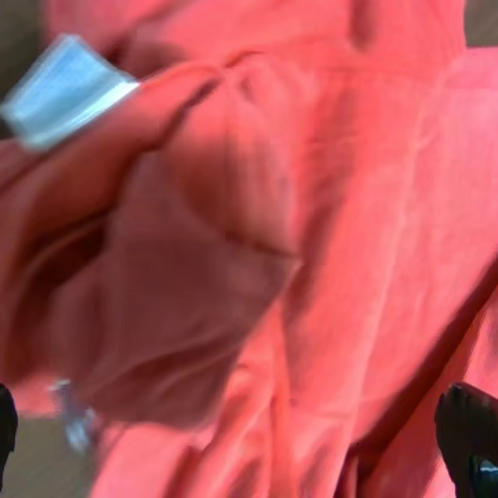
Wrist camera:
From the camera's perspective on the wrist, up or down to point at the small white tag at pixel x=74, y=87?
up
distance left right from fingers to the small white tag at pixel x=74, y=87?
left by 1.7 inches
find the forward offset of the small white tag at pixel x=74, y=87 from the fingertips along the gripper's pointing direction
2.5 inches
